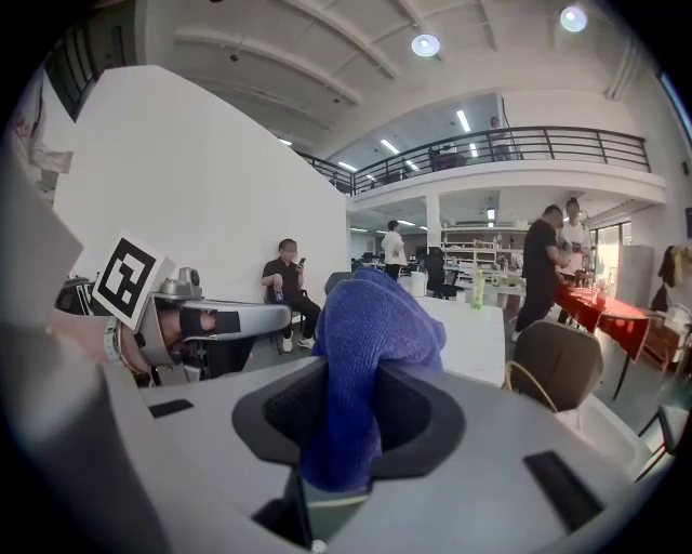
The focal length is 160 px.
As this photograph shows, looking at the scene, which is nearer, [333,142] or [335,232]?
[335,232]

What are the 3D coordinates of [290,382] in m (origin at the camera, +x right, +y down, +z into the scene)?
(-0.030, 0.053, 0.070)

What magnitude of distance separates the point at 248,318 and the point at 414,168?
5228mm

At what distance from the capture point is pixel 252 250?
5.414 feet

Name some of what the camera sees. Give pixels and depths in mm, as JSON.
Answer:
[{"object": "blue cloth", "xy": [372, 347], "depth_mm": 86}]

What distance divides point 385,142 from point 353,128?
1.490 m

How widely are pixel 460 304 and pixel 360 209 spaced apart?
172.63 inches

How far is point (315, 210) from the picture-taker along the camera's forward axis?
7.317ft

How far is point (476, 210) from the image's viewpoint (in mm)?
3986

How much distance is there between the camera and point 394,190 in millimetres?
3795

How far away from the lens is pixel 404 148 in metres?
5.463

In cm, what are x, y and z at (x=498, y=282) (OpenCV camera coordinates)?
(354.8, 13.8, 309.6)

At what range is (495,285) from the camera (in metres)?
3.087

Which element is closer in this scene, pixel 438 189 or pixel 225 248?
pixel 225 248

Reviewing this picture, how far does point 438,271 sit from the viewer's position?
2.739 meters

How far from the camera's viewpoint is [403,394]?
0.069 meters

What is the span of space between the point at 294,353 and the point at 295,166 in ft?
7.804

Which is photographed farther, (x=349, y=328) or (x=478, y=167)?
(x=478, y=167)
